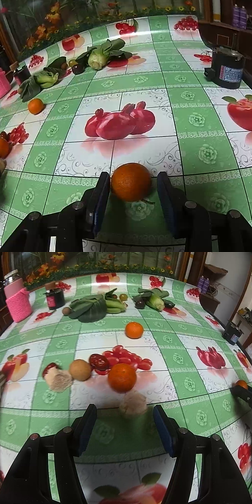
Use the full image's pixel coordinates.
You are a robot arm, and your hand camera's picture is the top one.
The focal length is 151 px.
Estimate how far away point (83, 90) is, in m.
0.255
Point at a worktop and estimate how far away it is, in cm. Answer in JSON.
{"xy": [208, 136], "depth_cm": 14.8}
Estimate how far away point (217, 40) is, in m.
0.900
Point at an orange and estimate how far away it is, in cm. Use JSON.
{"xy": [131, 181], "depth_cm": 10.3}
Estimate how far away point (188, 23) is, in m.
0.341
